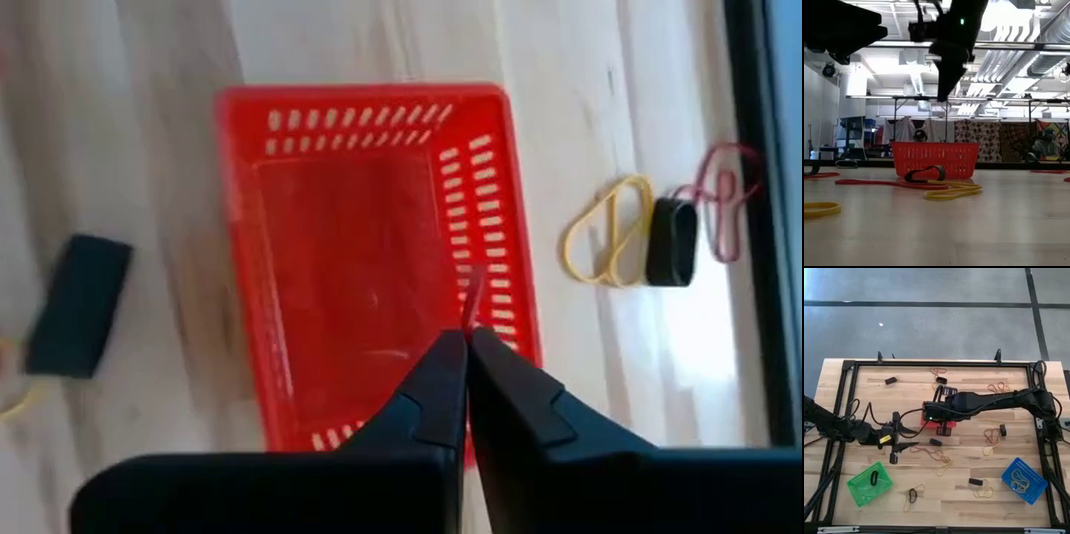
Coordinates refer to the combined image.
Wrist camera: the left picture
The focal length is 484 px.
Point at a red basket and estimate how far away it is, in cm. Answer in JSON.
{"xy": [371, 256], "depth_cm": 23.3}
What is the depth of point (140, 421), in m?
0.198
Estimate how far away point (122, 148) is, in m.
0.195
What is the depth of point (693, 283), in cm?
31.9
